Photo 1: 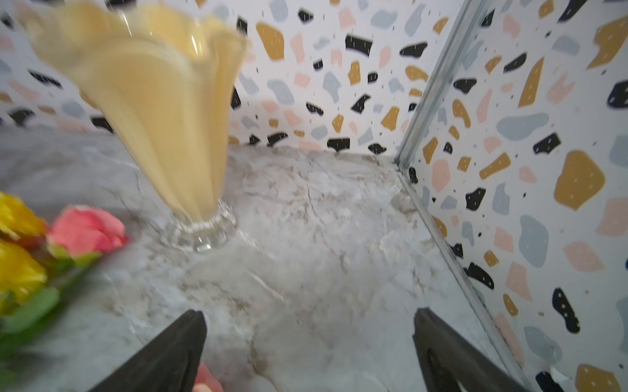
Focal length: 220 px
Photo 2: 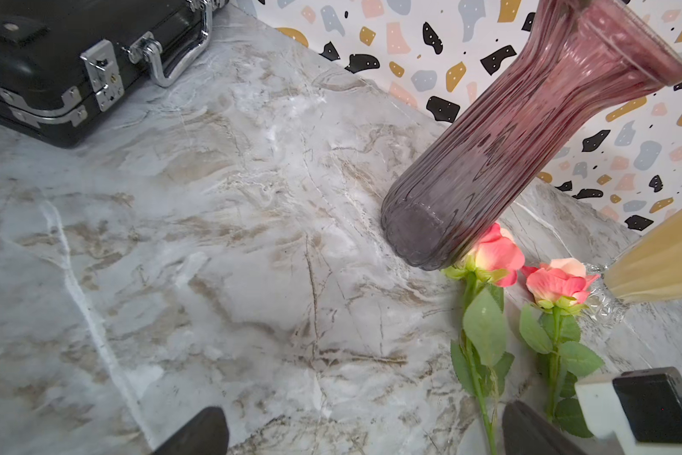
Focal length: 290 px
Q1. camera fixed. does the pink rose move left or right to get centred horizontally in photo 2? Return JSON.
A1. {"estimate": "left"}

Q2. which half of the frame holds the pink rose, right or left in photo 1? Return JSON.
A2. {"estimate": "left"}

